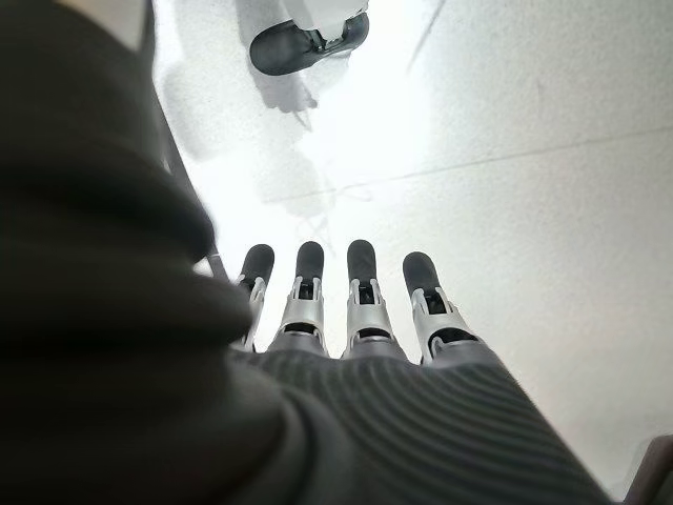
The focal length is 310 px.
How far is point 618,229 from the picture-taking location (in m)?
0.54

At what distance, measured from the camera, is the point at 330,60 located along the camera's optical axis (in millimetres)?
487

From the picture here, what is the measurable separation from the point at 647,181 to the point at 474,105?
1.021ft

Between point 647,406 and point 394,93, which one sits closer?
point 394,93

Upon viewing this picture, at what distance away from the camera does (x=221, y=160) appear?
57.4 cm

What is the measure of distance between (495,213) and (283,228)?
0.39 metres

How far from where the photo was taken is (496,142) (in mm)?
506

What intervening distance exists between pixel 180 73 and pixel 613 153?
2.318 feet

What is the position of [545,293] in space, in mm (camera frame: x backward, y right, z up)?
(-609, 458, -73)

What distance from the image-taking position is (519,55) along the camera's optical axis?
45.2cm

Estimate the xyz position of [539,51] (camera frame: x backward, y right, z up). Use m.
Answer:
(-0.446, 0.331, 0.295)

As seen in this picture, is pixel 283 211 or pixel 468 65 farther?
pixel 283 211

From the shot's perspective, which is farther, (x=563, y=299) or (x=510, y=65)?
(x=563, y=299)

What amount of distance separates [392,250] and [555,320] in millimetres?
362

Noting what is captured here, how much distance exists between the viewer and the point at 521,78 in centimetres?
46.4

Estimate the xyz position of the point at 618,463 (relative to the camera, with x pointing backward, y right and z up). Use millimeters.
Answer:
(-793, 812, -547)

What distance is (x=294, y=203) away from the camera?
0.60 metres

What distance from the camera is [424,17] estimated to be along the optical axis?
44.8 cm

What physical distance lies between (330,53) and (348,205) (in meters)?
0.24

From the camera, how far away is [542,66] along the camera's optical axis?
0.45m

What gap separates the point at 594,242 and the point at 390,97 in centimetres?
44.4
